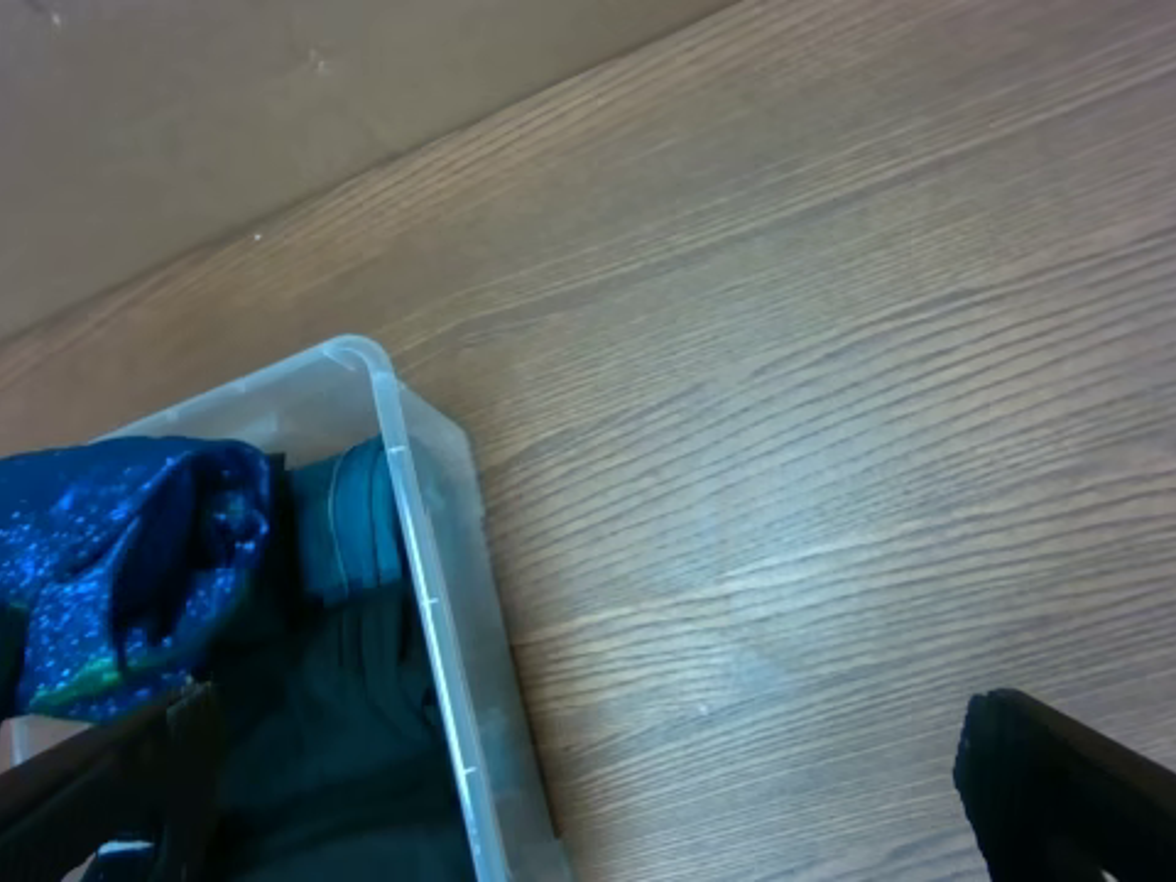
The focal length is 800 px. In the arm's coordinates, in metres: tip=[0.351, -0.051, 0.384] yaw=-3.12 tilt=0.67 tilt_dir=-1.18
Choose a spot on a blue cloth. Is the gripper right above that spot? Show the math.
Blue cloth: at (104, 535)
Going straight down, the gripper lands at: (776, 622)
Offset right in the picture ≈ -0.287 m
Offset up in the picture ≈ 0.039 m
Picture right, in the arm's axes = (cos(yaw), sin(yaw)) = (cos(-3.12), sin(-3.12)) = (-1.000, -0.022)
Picture up, in the arm's axes = (-sin(yaw), cos(yaw)) = (0.022, -1.000)
Move = offset right × picture right + offset up × picture up = -0.287 × (-1.000, -0.022) + 0.039 × (0.022, -1.000) = (0.288, -0.033) m
Goal = tip + move = (0.351, -0.051) + (0.288, -0.033) = (0.639, -0.084) m
Distance to move = √(0.288² + (-0.033)²) = 0.290 m
Lined up (within 0.02 m)? 0.290 ≥ 0.02, so no
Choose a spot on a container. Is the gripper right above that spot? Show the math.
Container: at (329, 400)
Going straight down, the gripper lands at: (776, 622)
Offset right in the picture ≈ -0.246 m
Offset up in the picture ≈ 0.125 m
Picture right, in the arm's axes = (cos(yaw), sin(yaw)) = (cos(-3.12), sin(-3.12)) = (-1.000, -0.022)
Picture up, in the arm's axes = (-sin(yaw), cos(yaw)) = (0.022, -1.000)
Move = offset right × picture right + offset up × picture up = -0.246 × (-1.000, -0.022) + 0.125 × (0.022, -1.000) = (0.249, -0.120) m
Goal = tip + move = (0.351, -0.051) + (0.249, -0.120) = (0.600, -0.171) m
Distance to move = √(0.249² + (-0.120)²) = 0.276 m
Lined up (within 0.02 m)? 0.276 ≥ 0.02, so no
